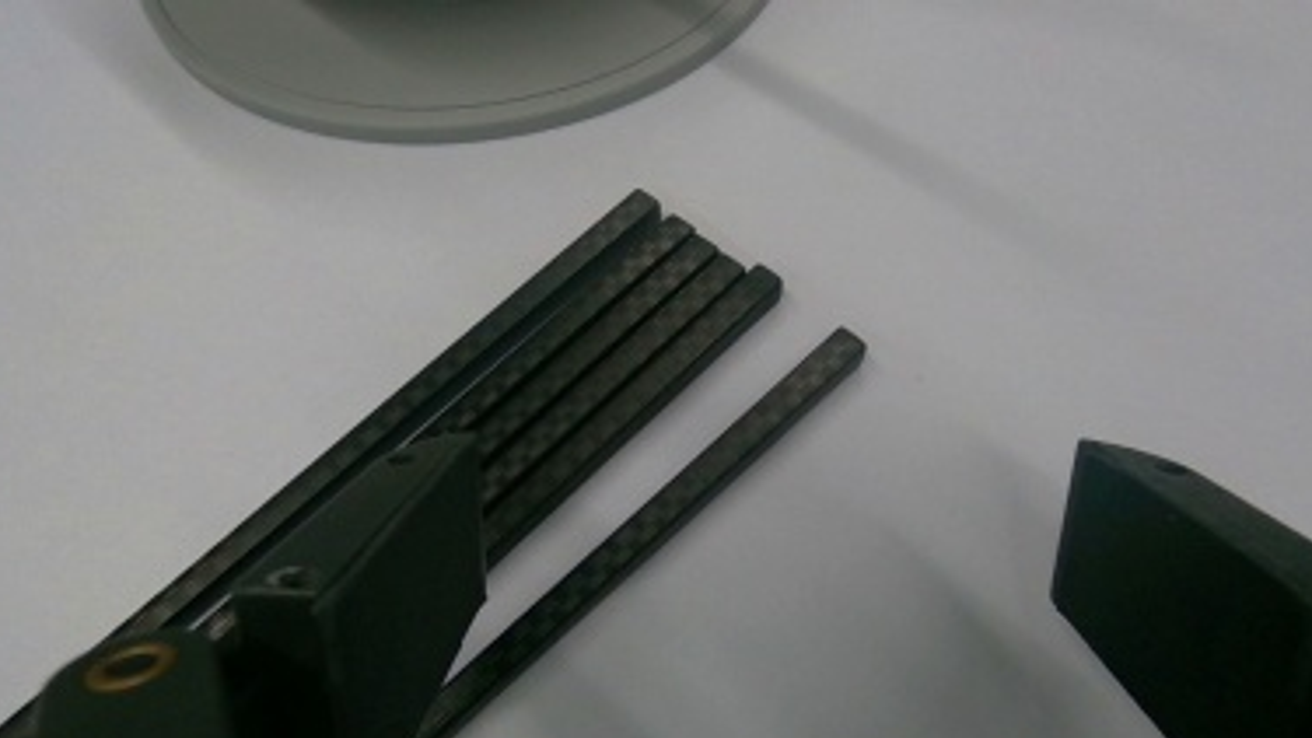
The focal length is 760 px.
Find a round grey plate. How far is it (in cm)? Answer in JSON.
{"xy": [446, 78], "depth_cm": 16.1}
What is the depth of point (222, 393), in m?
0.130
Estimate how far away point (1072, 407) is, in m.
0.130
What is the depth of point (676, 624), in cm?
11.3
